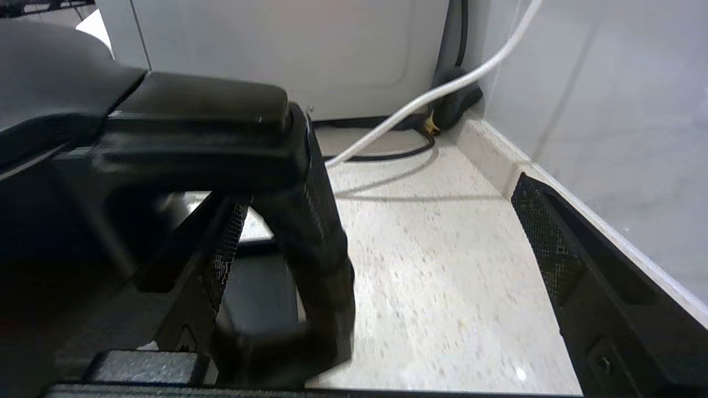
1. Checking: how far is the surface at (632,70) from my camera right now? A rough figure will do. Answer in a sentence.
The depth is 10 inches.
2. Checking: how far is the surface at (654,192) from my camera right now? A rough figure will do. Answer in a sentence.
The depth is 10 inches.
3. Checking: how far is the surface at (374,70) from my camera right now? A rough figure will do. Answer in a sentence.
The depth is 16 inches.
4. Checking: how far is the surface at (118,80) from my camera right now? A rough figure will do. Answer in a sentence.
The depth is 3 inches.
5. Checking: how far is the surface at (463,340) from my camera right now? A rough figure will do. Answer in a sentence.
The depth is 10 inches.
6. Checking: how far is the surface at (632,28) from my camera right now? A rough figure will do. Answer in a sentence.
The depth is 10 inches.
